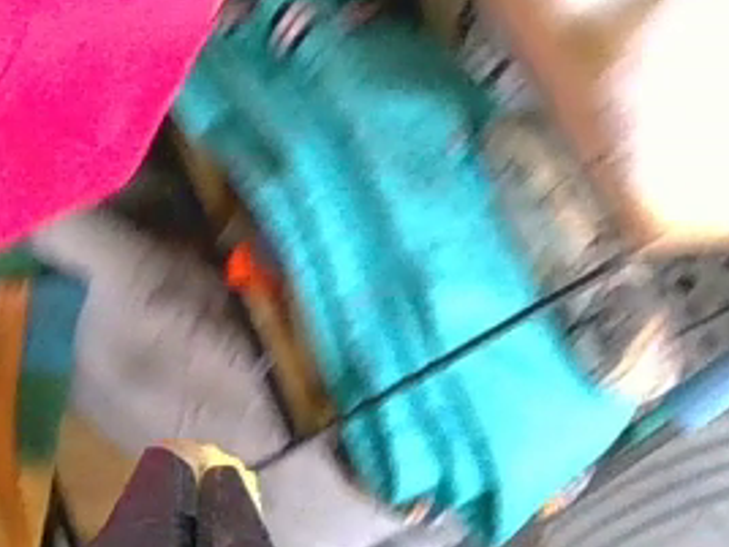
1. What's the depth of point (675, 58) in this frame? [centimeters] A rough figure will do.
about 37 centimeters
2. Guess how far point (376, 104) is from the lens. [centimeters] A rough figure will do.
about 49 centimeters
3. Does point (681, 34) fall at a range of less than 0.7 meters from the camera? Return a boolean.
true
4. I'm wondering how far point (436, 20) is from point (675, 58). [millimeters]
about 272 millimeters
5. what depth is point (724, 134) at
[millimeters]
about 380 millimeters
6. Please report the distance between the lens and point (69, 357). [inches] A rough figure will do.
about 22 inches
